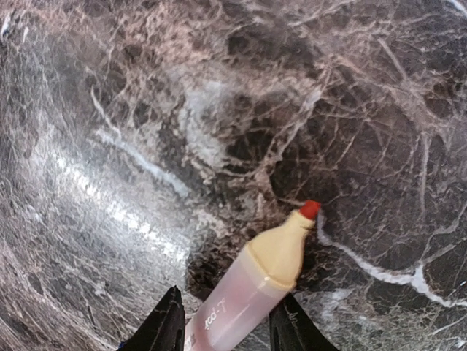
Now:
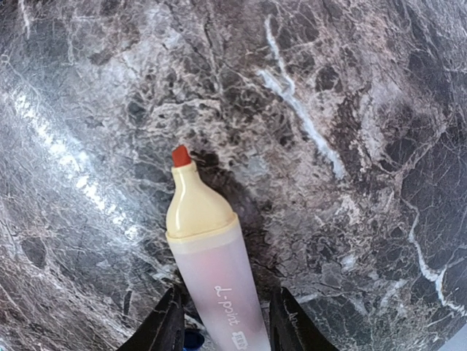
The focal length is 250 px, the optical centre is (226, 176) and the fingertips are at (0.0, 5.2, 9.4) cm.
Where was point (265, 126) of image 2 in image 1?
[112, 170]
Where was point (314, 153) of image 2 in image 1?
[152, 180]
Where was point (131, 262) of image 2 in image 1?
[80, 283]
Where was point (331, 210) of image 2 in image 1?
[191, 227]
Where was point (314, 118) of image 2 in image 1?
[142, 151]
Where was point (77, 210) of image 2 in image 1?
[45, 250]
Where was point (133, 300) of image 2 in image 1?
[93, 313]
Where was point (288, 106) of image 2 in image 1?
[120, 150]
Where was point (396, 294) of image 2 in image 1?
[342, 306]
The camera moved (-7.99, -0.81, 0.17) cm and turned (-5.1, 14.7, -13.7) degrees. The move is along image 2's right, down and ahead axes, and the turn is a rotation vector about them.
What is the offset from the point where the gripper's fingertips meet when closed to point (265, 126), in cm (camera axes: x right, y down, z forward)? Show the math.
In image 1: (112, 170)
Lens distortion: small
With the camera's turn undone = (112, 170) rotated by (5.1, -14.7, 13.7) degrees = (29, 104)
Parallax in x = 29 − 265 = -236 px
Pixels from centre = 29 − 226 = -197 px
Depth = (focal length × move right − pixels from centre × move ahead) / parallax = (250 × (-7.99) − (-197) × 0.17) / (-236) = (-1997.5 − (-33.49)) / (-236) = -1964.01 / (-236) = 8.3 cm
Right of the camera = (x − centre x) × depth / focal length = (265 − 226) × 8.3 / 250 = 1.3 cm
Down from the camera = (y − centre y) × depth / focal length = (126 − 176) × 8.3 / 250 = -1.7 cm
From the fingertips = (right, down, depth) − fingertips = (1.3, -1.7, 8.3) − (0.0, 5.2, 9.4) = (1.3, -6.9, -1.1) cm
If I closed now, would that point be between the fingertips? no
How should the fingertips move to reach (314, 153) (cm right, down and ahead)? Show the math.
In image 1: (152, 180)
Lens distortion: small
With the camera's turn undone = (152, 180) rotated by (5.1, -14.7, 13.7) degrees = (79, 129)
Parallax in x = 79 − 314 = -235 px
Pixels from centre = 79 − 226 = -147 px
Depth = (focal length × move right − pixels from centre × move ahead) / parallax = (250 × (-7.99) − (-147) × 0.17) / (-235) = (-1997.5 − (-24.99)) / (-235) = -1972.51 / (-235) = 8.4 cm
Right of the camera = (x − centre x) × depth / focal length = (314 − 226) × 8.4 / 250 = 3.0 cm
Down from the camera = (y − centre y) × depth / focal length = (153 − 176) × 8.4 / 250 = -0.8 cm
From the fingertips = (right, down, depth) − fingertips = (3.0, -0.8, 8.4) − (0.0, 5.2, 9.4) = (3.0, -6.0, -1.0) cm
If I closed now, would that point be between the fingertips? no
